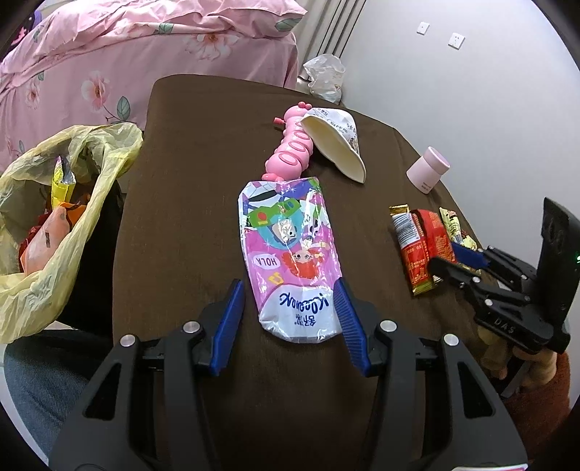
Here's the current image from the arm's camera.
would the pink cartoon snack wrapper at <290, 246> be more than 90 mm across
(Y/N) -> N.
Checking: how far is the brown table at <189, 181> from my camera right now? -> 160 mm.
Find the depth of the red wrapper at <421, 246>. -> 177 mm.
